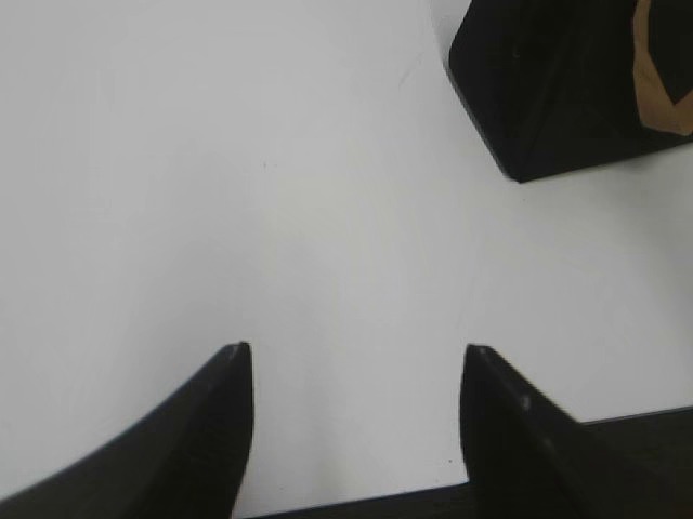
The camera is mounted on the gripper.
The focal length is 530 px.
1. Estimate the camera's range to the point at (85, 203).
approx. 41.6 cm
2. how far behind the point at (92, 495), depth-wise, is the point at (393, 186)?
approx. 36.9 cm
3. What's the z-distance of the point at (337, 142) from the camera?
approx. 45.4 cm
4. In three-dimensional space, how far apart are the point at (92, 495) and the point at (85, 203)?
approx. 39.6 cm
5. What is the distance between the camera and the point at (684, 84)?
approx. 39.0 cm
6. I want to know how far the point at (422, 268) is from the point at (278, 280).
approx. 10.7 cm
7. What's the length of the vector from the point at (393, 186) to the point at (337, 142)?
approx. 6.5 cm
